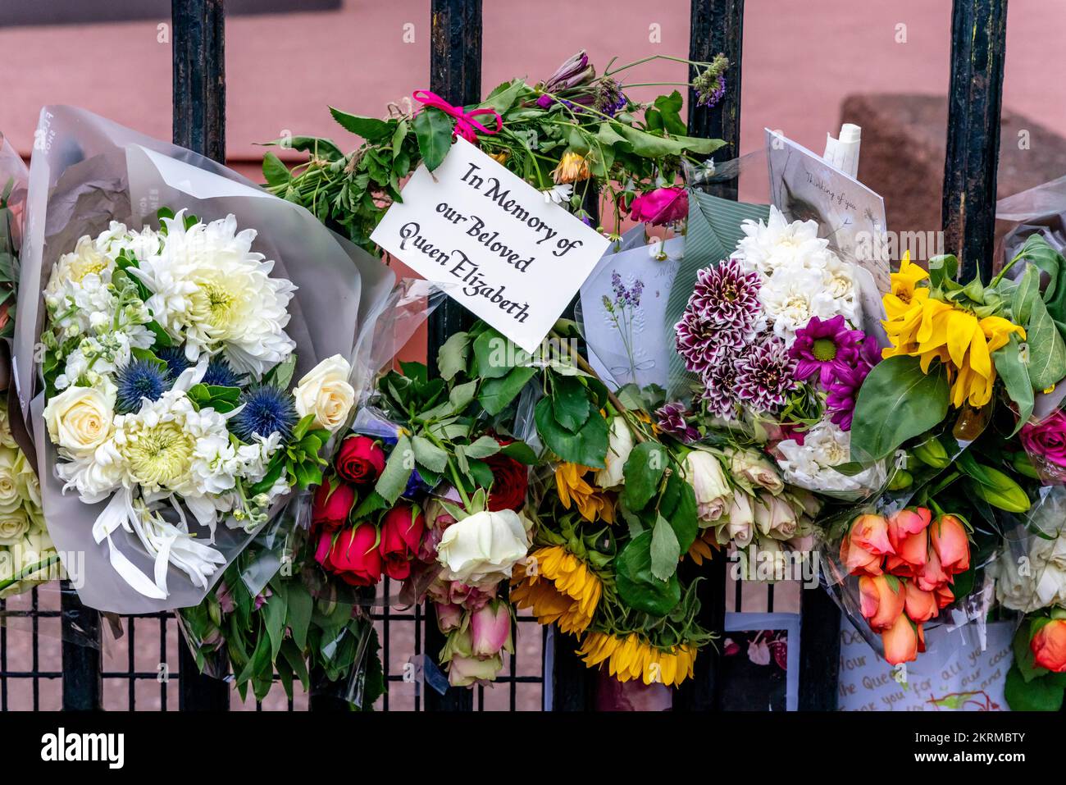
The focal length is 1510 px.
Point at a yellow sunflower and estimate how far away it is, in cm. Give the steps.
Location: (945, 336)
Endpoints: (892, 289), (995, 380)
Size in pixels = √((995 - 892)² + (380 - 289)²) = 137 px
Actual size ≈ 9.6 cm
Depth = focal length · actual size / size in pixels = 1510 · 9.6 / 137 = 105.8 cm
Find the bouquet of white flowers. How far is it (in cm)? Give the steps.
Location: (176, 354)
Endpoints: (167, 145), (184, 606)
Size in pixels = √((184 - 167)² + (606 - 145)²) = 461 px
Actual size ≈ 32.8 cm
Depth = focal length · actual size / size in pixels = 1510 · 32.8 / 461 = 107.4 cm
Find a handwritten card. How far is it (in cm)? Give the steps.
Location: (491, 244)
Endpoints: (404, 188), (575, 292)
Size in pixels = √((575 - 404)² + (292 - 188)²) = 200 px
Actual size ≈ 15.1 cm
Depth = focal length · actual size / size in pixels = 1510 · 15.1 / 200 = 114.0 cm
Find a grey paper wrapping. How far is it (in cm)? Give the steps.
Location: (132, 192)
Endpoints: (132, 610), (184, 149)
Size in pixels = √((184 - 132)² + (610 - 149)²) = 464 px
Actual size ≈ 34.0 cm
Depth = focal length · actual size / size in pixels = 1510 · 34.0 / 464 = 110.6 cm
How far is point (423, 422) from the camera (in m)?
1.127
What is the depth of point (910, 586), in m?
1.129
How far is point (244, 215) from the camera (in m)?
1.113
